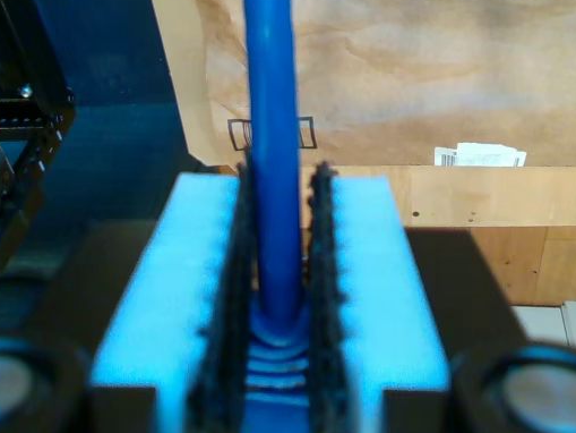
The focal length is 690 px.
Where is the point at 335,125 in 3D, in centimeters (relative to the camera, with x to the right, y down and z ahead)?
(4.2, -8.1, 60.9)

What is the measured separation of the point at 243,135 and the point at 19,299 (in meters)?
0.77

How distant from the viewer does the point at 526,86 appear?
22.03 inches

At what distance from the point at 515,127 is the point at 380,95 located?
0.12 meters

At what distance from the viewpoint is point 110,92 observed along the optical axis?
69.6cm

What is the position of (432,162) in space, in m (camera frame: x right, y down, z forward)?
(0.132, -0.049, 0.623)

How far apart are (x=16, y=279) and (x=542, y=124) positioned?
3.293 ft

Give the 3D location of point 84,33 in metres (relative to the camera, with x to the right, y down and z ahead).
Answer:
(-0.189, -0.170, 0.644)

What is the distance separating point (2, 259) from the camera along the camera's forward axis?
54.6cm

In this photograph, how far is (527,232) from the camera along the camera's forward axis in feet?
6.69

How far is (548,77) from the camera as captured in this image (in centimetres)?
55.2

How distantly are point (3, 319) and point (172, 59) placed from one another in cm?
76.8

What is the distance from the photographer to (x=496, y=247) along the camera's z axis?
208.8 centimetres

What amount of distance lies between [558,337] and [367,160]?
5.588ft

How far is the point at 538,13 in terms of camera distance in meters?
0.52

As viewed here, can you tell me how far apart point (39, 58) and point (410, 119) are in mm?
348

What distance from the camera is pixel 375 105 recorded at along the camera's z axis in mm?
592

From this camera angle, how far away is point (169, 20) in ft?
1.92
